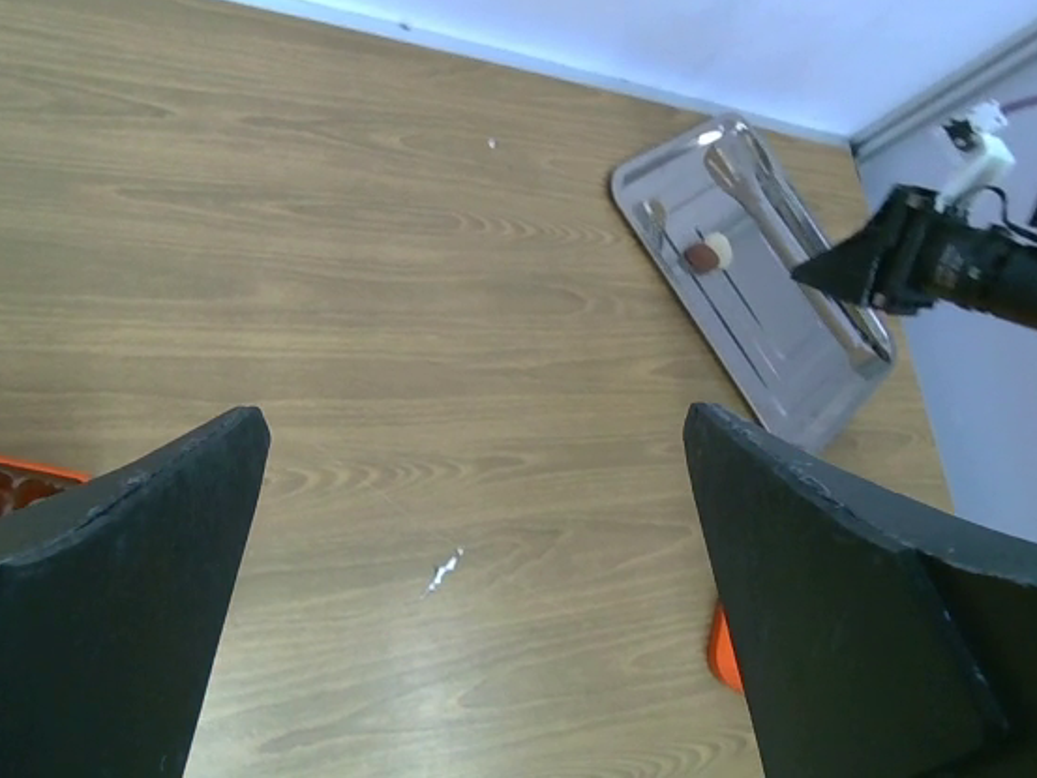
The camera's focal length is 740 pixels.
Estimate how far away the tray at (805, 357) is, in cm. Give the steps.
Real size ≈ 34.5 cm
Opposite edges: (670, 142), (850, 416)
Apparent size = √((850 − 670)² + (416 − 142)²) = 328 px
Distance = focal length × real size / apparent size = 740 × 34.5 / 328 = 77.8 cm
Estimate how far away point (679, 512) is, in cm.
63.5
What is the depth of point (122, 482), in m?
0.102
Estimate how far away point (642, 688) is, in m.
0.565
